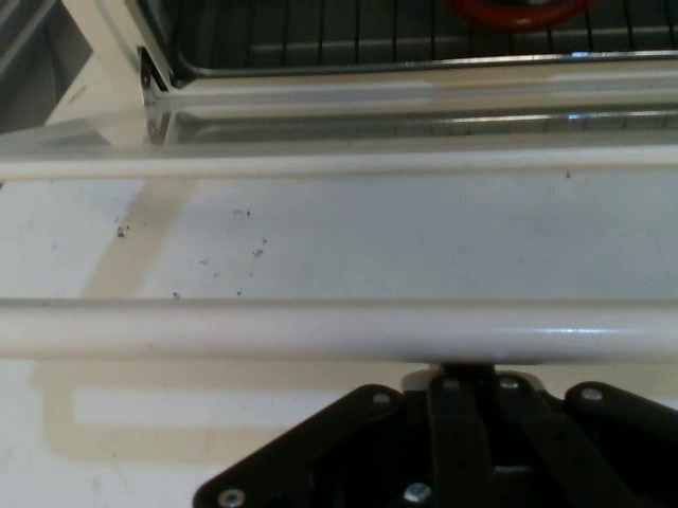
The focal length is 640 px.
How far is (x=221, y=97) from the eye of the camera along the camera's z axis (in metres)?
0.357

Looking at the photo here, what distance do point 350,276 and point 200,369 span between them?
101 millimetres

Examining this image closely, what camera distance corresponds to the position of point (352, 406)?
5.06 inches

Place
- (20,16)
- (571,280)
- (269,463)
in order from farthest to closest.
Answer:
(20,16)
(571,280)
(269,463)

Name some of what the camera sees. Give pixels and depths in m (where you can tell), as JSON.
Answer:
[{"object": "rack", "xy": [319, 36], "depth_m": 0.381}, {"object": "handle", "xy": [319, 329]}]

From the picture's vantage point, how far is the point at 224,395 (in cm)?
35.7

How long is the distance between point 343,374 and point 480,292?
0.280 ft

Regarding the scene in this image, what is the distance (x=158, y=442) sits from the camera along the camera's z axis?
13.64 inches

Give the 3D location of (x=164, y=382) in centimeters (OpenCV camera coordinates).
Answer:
(-9.9, 7.4, 36.6)

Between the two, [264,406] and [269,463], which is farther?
[264,406]

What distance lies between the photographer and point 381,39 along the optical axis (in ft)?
1.231

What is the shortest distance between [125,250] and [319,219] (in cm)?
11.7

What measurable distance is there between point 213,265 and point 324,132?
0.099 meters

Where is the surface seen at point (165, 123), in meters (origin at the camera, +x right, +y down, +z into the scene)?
(-0.096, -0.072, 0.357)

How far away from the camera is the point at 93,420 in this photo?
0.357 meters

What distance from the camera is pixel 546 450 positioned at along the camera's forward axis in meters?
0.106

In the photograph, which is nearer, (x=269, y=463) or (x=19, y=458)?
(x=269, y=463)

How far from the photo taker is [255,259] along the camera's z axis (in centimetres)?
36.6
